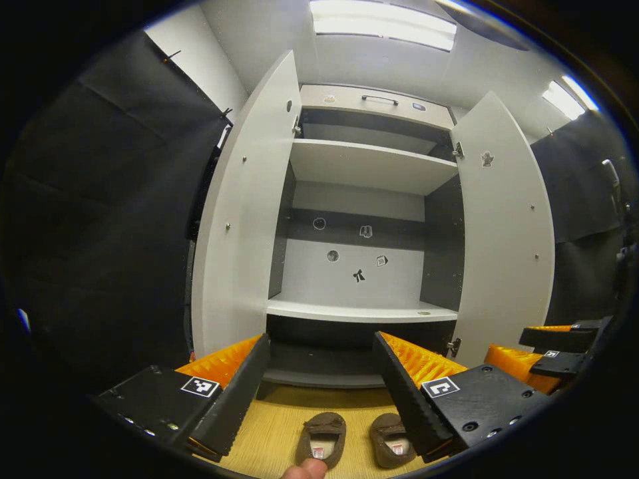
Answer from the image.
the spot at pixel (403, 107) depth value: 53.8 centimeters
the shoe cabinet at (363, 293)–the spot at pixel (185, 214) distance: 96.8 centimeters
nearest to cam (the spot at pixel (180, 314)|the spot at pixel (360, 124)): the spot at pixel (360, 124)
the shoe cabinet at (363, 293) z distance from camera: 67.6 centimeters
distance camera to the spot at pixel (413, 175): 60.2 centimeters
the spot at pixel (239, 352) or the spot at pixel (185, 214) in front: the spot at pixel (239, 352)
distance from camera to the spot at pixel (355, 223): 70.0 centimeters
